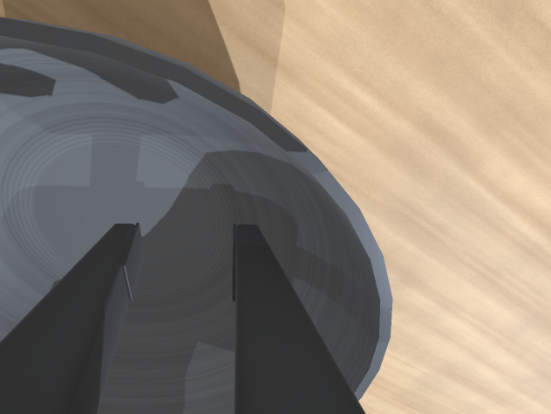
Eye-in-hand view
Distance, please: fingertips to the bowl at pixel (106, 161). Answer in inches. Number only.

2.1

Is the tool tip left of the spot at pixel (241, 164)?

Yes

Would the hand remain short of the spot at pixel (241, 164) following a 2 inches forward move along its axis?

No

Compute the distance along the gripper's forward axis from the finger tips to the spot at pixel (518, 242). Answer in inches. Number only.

1.7

